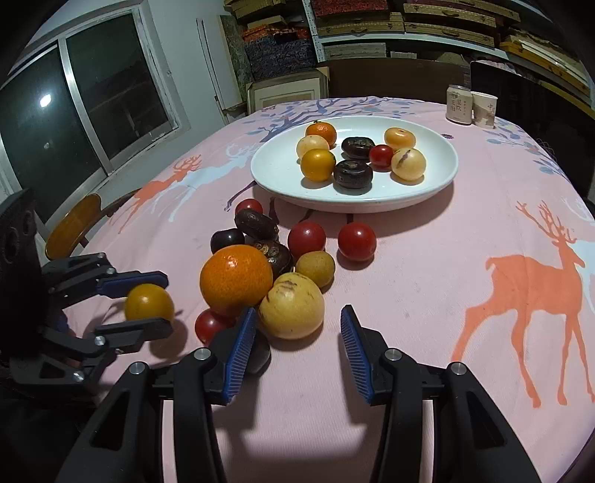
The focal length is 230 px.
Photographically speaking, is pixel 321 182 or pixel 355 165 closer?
pixel 355 165

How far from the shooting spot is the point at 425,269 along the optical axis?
0.156 m

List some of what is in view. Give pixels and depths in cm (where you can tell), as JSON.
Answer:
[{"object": "paper cup", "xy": [483, 110]}, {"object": "can", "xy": [458, 103], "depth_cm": 33.0}, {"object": "white plate", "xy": [439, 164], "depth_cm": 22.3}, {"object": "pale yellow fruit", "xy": [292, 310], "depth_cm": 12.3}, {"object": "large orange", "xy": [236, 279], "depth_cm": 12.2}]

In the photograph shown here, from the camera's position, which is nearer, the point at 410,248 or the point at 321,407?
the point at 321,407

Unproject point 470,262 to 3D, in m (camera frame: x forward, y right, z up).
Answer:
(0.147, 0.138, -0.007)

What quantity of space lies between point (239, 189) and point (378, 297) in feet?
0.761

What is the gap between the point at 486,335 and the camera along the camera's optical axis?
0.350ft

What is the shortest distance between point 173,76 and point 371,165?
151.2cm

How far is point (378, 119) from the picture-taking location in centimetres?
31.5

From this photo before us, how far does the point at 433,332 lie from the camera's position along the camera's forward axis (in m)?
0.122

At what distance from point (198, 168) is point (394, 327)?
41.7cm

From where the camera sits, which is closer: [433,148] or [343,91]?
[433,148]

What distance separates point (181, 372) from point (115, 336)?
2.97 inches

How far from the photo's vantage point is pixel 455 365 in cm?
6.4

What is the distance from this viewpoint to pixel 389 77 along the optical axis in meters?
0.962

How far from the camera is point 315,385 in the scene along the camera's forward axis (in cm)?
11.9

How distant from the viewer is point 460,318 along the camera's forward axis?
121 millimetres

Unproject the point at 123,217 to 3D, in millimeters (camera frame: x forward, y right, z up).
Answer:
(327, -325, 67)
